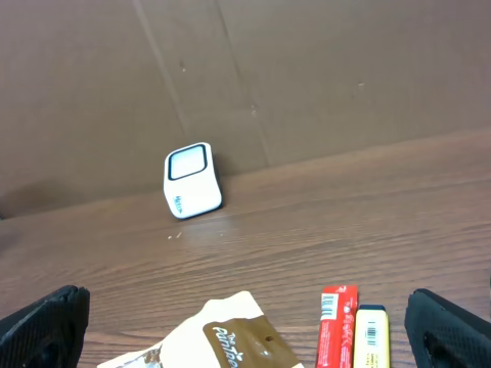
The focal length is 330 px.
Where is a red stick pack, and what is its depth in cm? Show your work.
Location: (339, 295)
Edge pixels: (320, 325), (353, 328)
Size in pixels = √((353 − 320)² + (328 − 325)²) = 33 px
Real size ≈ 2.8 cm
Depth = focal length × real size ÷ size in pixels = 330 × 2.8 ÷ 33 = 28.0 cm
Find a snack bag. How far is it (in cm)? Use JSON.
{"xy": [227, 337], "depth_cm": 28.8}
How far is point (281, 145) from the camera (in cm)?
62.6
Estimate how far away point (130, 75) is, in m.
0.63
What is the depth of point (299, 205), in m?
0.49
